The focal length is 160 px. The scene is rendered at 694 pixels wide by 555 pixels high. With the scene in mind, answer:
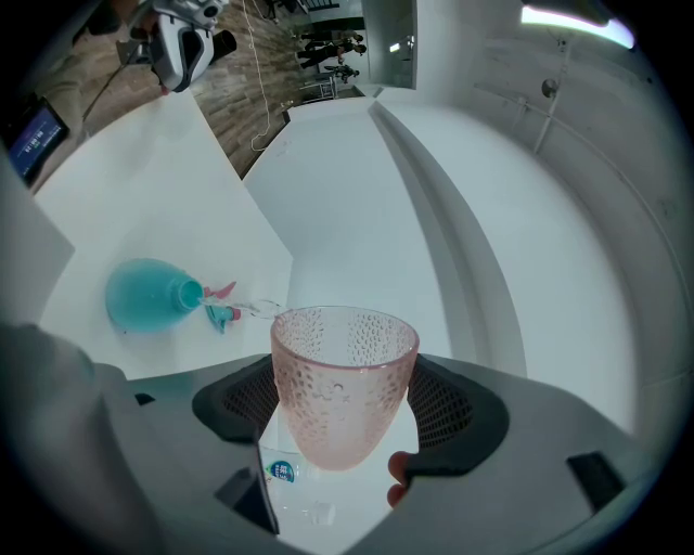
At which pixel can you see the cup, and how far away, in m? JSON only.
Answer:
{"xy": [342, 381], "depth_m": 0.059}

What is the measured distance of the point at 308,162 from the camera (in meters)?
1.147

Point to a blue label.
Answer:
(280, 473)

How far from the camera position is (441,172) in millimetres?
694

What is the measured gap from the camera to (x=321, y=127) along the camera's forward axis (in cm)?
161.9

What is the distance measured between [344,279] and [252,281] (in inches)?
13.85

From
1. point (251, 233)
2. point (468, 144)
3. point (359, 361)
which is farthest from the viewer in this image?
point (468, 144)

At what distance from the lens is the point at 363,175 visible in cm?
96.7

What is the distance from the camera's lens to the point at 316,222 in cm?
80.5

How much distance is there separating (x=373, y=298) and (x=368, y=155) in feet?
3.738

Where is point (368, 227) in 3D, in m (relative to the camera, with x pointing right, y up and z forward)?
(0.112, 0.233, 0.754)

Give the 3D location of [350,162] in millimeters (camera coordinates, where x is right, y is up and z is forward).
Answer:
(47, 843, 1069)

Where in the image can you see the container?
[148,295]

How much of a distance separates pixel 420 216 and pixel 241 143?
5.691 feet

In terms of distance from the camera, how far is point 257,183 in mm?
1098

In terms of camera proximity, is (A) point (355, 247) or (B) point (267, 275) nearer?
(B) point (267, 275)

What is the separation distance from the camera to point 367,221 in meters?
0.770

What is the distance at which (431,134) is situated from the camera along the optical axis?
3.061ft

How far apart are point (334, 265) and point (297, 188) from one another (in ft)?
2.176

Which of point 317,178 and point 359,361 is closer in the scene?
point 359,361
